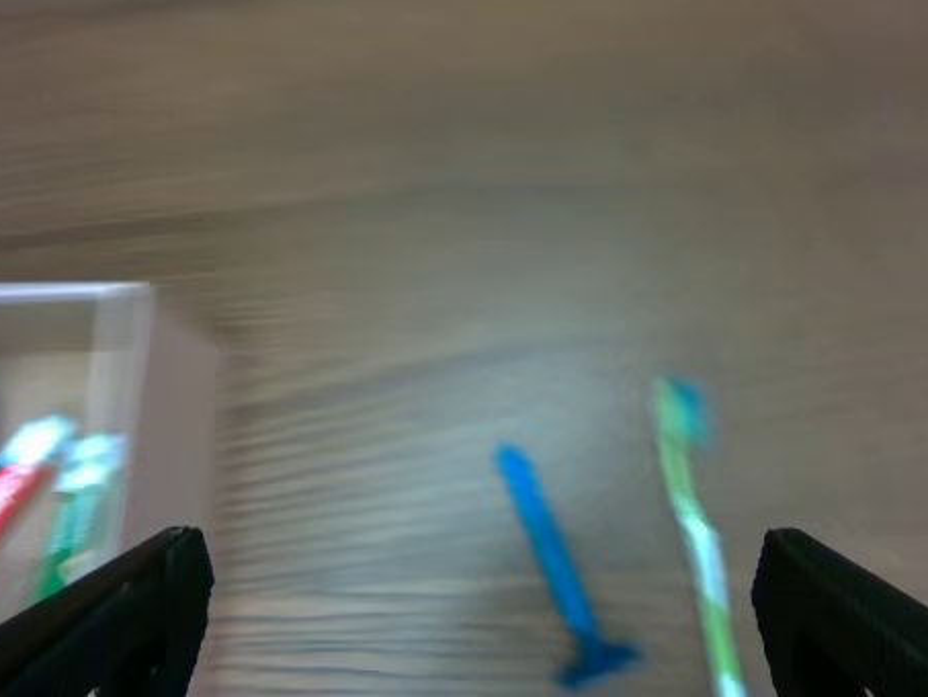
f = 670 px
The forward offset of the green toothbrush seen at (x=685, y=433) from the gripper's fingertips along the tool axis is twenty-two centimetres.
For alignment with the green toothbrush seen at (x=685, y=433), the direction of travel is right.
